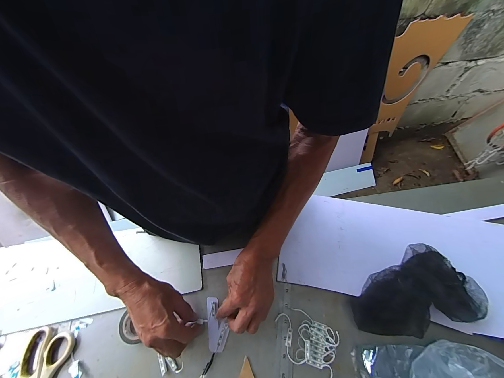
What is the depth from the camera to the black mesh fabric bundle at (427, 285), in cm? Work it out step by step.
Opposite edges: (349, 299), (488, 299)
True size parallel to the image plane ~ 24.8 cm
Apparent size = 488 - 349 = 139 px
Focal length ~ 210 px
Depth = focal length * true size / apparent size = 210 * 24.8 / 139 = 37.5 cm
